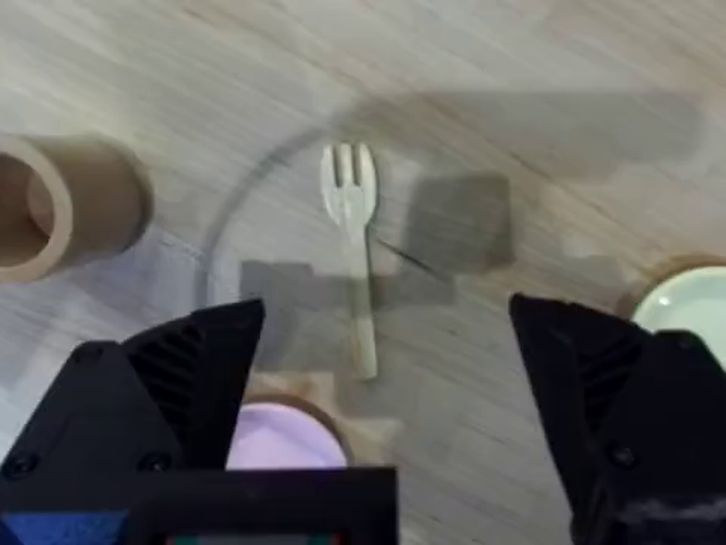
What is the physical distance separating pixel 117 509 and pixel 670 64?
26.5 centimetres

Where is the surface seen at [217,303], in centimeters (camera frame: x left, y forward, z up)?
(7.1, 27.4, -1.5)

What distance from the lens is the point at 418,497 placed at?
0.938ft

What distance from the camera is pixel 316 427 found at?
269 millimetres

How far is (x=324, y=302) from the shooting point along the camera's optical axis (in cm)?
27.0

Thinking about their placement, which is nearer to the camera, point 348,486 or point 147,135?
point 348,486

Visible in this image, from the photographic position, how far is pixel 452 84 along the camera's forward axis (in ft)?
0.81

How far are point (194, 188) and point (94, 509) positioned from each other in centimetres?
18.9

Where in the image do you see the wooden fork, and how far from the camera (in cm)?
[353, 258], 26.4 cm

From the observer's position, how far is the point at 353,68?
25.0 centimetres

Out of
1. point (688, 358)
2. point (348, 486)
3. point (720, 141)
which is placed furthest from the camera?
point (720, 141)

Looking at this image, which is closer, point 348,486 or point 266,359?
point 348,486

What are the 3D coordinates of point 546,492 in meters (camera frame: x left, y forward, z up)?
(-0.094, 0.281, -0.112)

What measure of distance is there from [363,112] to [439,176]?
4.5 cm

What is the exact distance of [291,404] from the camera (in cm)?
28.1

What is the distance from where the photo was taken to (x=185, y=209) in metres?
0.27

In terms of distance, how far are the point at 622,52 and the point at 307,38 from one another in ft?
0.46

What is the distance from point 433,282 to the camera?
265 millimetres
